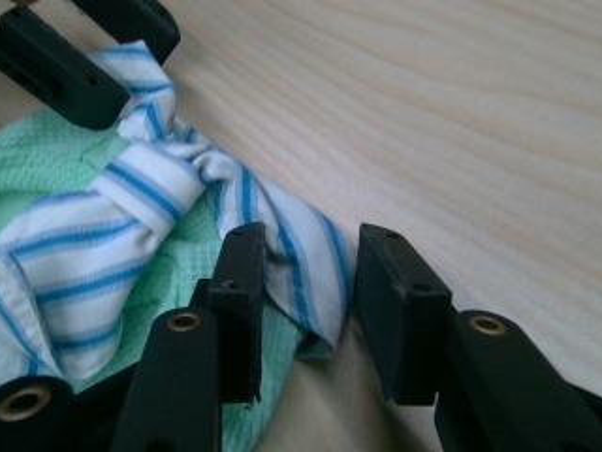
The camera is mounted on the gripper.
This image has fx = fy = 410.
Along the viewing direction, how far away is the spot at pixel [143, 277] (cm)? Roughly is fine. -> 11 centimeters.
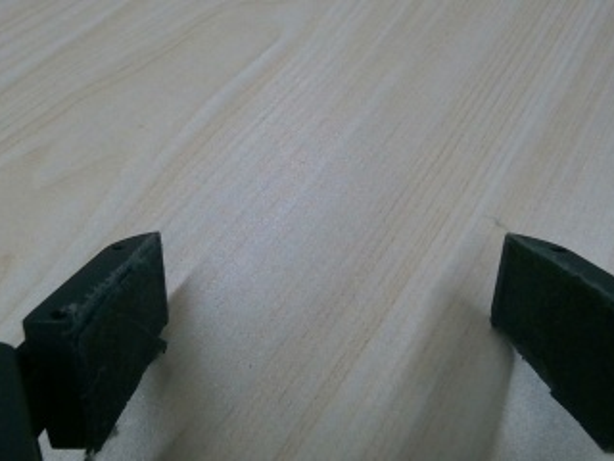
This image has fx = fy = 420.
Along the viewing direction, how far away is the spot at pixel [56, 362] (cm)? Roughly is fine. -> 6 centimeters.
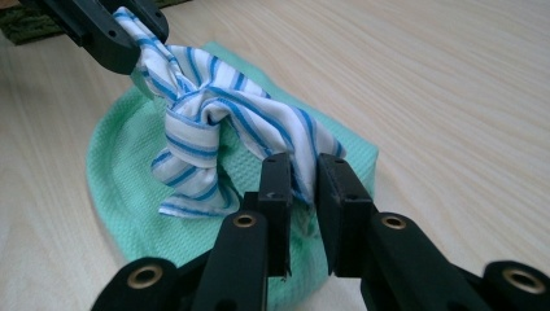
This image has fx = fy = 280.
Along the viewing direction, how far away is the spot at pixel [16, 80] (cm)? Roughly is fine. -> 23 centimeters.
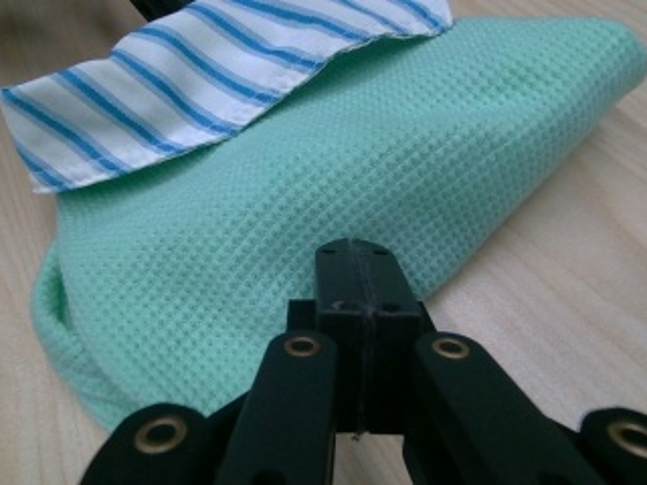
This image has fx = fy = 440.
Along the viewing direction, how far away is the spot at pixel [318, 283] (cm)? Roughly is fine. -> 8 centimeters.
